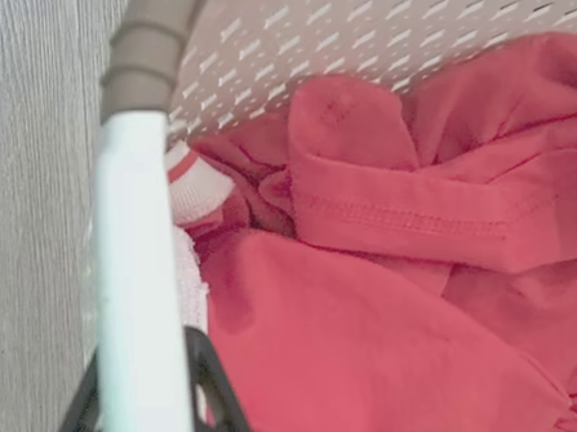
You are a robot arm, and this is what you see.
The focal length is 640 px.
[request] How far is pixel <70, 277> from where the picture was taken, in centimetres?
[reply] I'd estimate 42.1 cm.
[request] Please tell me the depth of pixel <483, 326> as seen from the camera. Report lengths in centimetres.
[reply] The depth is 19.7 cm.
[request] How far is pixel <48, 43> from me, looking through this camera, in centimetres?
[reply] It's 42.6 cm away.
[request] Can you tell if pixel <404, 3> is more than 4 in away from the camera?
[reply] yes
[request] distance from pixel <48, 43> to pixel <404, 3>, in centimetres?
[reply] Close to 33.0 cm.
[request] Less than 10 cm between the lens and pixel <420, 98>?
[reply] no
